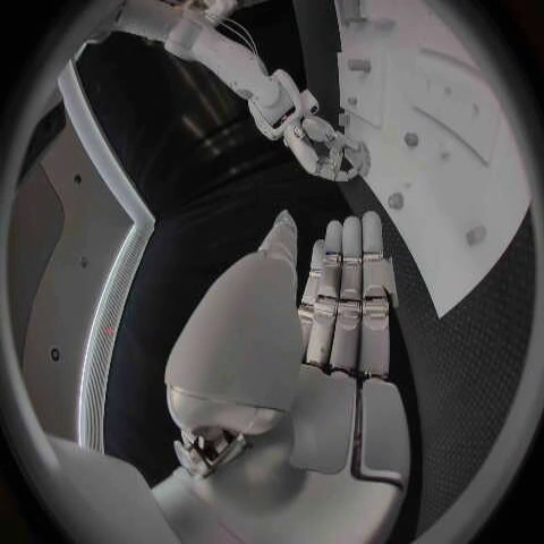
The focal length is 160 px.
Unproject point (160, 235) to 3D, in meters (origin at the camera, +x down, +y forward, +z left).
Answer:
(-0.339, 1.433, 1.276)

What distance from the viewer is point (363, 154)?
0.244 meters

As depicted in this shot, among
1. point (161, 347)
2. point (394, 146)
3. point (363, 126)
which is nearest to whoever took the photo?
point (394, 146)

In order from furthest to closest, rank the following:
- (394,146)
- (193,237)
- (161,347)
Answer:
(193,237) > (161,347) > (394,146)

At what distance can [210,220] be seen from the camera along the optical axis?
4.023 feet

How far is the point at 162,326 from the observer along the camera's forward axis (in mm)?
931

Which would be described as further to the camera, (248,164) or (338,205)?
(248,164)

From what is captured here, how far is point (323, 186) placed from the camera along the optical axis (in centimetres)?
102.6

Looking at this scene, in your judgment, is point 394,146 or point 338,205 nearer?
point 394,146

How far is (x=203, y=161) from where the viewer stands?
3.925ft

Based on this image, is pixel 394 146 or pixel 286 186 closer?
pixel 394 146

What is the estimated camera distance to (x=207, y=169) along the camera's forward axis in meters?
1.255

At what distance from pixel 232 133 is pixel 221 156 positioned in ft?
0.686

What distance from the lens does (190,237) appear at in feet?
4.000

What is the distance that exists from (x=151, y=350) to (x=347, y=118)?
56.45 inches

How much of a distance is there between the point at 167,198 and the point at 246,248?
1204mm

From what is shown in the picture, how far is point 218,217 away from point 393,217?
1242 mm

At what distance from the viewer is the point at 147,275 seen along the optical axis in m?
1.223

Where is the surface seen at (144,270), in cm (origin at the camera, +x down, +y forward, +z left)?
(-2.3, 128.5, 136.6)

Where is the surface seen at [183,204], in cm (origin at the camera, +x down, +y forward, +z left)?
(-60.7, 147.5, 101.3)

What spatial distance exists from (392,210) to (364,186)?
0.107m

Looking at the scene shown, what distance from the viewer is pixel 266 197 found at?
1131mm

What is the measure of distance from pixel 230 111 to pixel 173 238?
1049 mm
